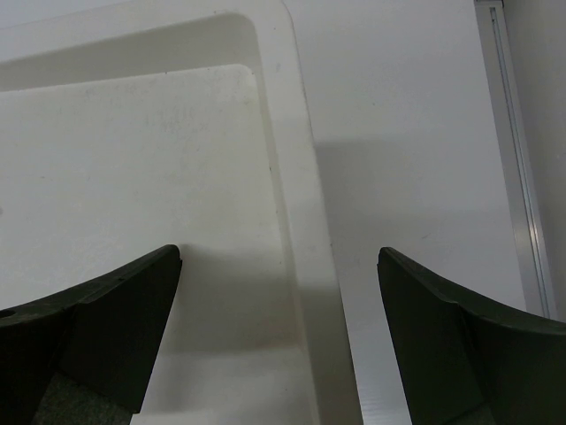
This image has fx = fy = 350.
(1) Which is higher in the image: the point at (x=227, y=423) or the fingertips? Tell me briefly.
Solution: In the image, the fingertips appear higher than the point at (x=227, y=423).
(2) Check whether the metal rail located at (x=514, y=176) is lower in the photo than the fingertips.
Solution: No.
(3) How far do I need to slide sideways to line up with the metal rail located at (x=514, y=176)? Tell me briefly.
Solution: About 293 mm right.
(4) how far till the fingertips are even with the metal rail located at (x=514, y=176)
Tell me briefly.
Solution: About 240 mm, forward only.
